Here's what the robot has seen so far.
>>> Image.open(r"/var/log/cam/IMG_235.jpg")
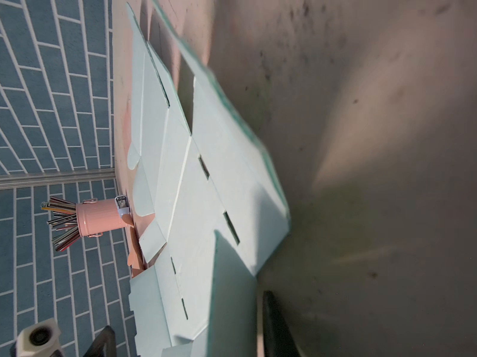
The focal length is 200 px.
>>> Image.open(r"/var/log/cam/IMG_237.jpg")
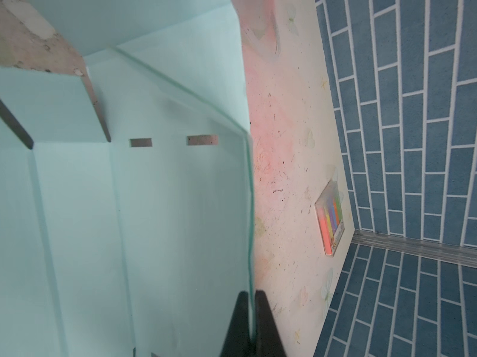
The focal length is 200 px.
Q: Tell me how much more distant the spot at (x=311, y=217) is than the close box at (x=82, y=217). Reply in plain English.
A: Seen from the camera, the spot at (x=311, y=217) lies further off than the close box at (x=82, y=217) by about 27.5 cm.
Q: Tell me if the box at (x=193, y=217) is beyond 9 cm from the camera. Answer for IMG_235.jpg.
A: Yes
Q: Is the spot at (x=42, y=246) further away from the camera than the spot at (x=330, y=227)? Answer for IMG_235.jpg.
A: Yes
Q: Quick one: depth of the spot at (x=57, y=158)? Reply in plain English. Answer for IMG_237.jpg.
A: Along the camera's viewing axis, the spot at (x=57, y=158) is 13.5 cm out.
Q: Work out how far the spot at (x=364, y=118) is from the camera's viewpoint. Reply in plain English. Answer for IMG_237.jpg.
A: The distance between the lens and the spot at (x=364, y=118) is 49.8 cm.
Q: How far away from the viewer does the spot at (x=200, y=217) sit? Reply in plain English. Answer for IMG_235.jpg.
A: From the lens, the spot at (x=200, y=217) is about 14.2 cm away.
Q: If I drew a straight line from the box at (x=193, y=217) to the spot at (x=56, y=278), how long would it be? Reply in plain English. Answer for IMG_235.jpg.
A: The distance from the box at (x=193, y=217) to the spot at (x=56, y=278) is 81.9 cm.
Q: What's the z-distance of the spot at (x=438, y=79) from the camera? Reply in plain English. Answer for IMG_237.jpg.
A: Relative to the camera, the spot at (x=438, y=79) sits at a depth of 38.2 cm.
